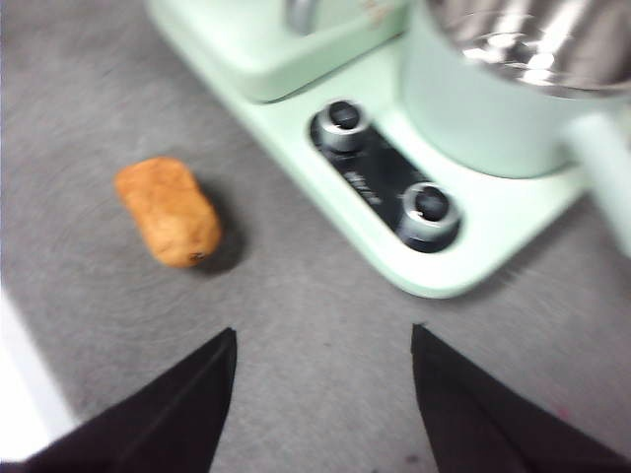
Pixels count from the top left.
Query: Is the orange-brown potato seen at <169, 211> on the gripper's line, within 0.044 metres? (Y/N)
Result: N
Query: From the fingertips, how far forward (along the gripper axis) is the orange-brown potato seen at <169, 211>?
Result: Around 0.171 metres
